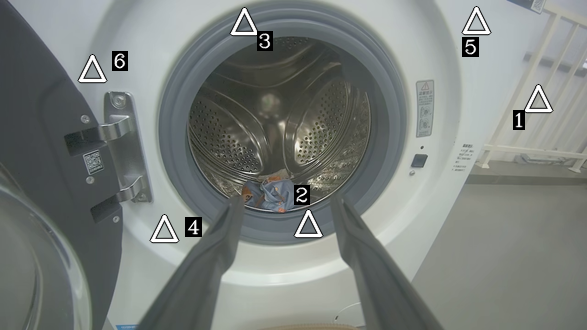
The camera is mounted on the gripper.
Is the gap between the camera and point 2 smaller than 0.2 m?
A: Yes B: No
B
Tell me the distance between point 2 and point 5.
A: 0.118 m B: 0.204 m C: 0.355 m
C
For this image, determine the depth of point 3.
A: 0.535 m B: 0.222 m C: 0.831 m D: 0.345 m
B
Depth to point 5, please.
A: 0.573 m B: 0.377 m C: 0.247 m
C
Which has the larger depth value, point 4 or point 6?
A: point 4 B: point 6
A
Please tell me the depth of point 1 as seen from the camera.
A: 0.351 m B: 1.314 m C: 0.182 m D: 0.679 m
B
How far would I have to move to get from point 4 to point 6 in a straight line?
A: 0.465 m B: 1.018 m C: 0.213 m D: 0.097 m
C
